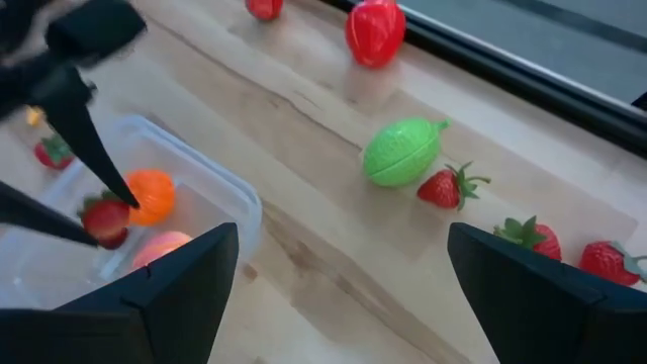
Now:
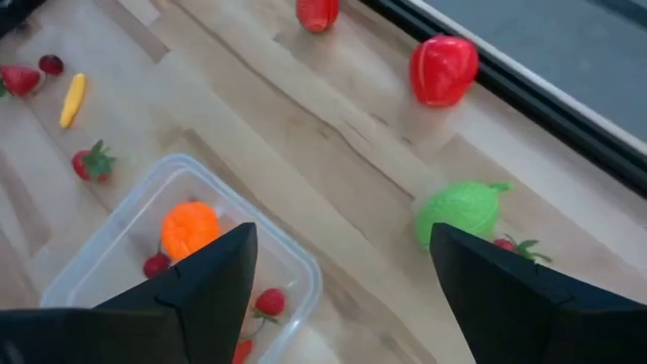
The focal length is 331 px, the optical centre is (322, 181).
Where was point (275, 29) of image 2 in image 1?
[229, 23]
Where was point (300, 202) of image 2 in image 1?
[254, 165]
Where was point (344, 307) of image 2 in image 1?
[298, 257]
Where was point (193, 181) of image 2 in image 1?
[152, 158]
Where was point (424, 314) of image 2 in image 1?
[377, 254]
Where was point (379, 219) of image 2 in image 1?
[329, 172]
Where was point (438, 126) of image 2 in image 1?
[379, 85]
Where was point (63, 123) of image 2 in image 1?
[30, 123]
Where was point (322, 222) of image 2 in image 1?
[275, 181]
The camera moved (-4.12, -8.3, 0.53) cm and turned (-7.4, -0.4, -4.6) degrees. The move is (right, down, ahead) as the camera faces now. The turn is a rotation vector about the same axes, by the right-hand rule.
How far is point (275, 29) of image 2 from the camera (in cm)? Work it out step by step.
Same point in image 1: (229, 23)
Lens distortion: small
Corrected for the turn = (229, 23) rotated by (7.4, 0.4, 4.6) degrees = (240, -41)
Shift in y = -41 - 29 = -70 px
Pixels from centre = -41 - 181 = -222 px
Depth = (focal length * move down - pixels from centre * move ahead) / shift = (331 * (-8.3) - (-222) * 0.53) / (-70) = (-2747.3 - (-117.66)) / (-70) = -2629.64 / (-70) = 37.6 cm
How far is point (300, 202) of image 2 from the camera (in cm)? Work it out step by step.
Same point in image 1: (254, 165)
Lens distortion: small
Corrected for the turn = (254, 165) rotated by (7.4, 0.4, 4.6) degrees = (259, 116)
Shift in y = 116 - 202 = -86 px
Pixels from centre = 116 - 181 = -65 px
Depth = (focal length * move down - pixels from centre * move ahead) / shift = (331 * (-8.3) - (-65) * 0.53) / (-86) = (-2747.3 - (-34.45)) / (-86) = -2712.85 / (-86) = 31.5 cm
